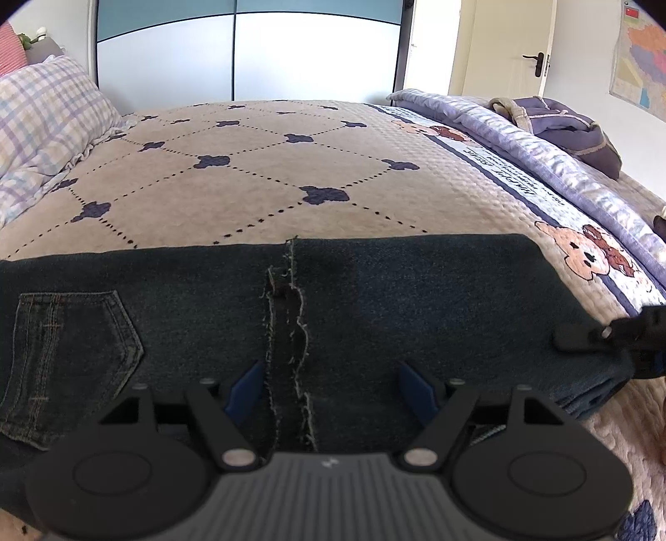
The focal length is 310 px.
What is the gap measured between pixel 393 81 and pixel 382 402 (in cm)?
180.2

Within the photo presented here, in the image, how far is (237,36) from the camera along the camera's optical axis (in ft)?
3.596

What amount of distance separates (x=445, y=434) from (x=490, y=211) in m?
0.388

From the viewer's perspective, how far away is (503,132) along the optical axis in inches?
25.77

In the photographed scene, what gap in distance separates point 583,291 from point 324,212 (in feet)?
1.010

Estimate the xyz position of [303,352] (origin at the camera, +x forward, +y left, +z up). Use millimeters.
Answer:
(159, 13, -31)

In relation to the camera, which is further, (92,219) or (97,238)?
(92,219)

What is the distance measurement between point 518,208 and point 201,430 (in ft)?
1.621

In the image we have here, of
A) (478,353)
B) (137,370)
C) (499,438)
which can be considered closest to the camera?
(499,438)

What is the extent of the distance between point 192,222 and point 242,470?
0.288 meters

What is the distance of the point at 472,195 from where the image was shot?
413mm

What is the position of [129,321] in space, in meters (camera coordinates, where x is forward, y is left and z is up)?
(0.160, 0.121, -0.017)

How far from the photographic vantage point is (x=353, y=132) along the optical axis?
0.633m

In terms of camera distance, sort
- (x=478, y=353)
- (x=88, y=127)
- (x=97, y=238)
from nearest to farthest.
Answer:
(x=478, y=353) → (x=97, y=238) → (x=88, y=127)

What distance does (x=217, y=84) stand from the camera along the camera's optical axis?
1.253 metres

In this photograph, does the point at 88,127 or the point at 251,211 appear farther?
the point at 88,127

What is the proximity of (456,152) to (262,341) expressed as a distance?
25.59 inches

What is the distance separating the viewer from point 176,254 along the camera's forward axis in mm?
195

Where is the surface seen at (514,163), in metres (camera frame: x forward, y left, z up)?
(0.638, -0.468, 0.329)

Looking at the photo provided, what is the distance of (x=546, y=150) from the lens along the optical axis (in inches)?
21.96

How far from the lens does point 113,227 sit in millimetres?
282

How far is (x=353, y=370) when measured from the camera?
0.514 ft
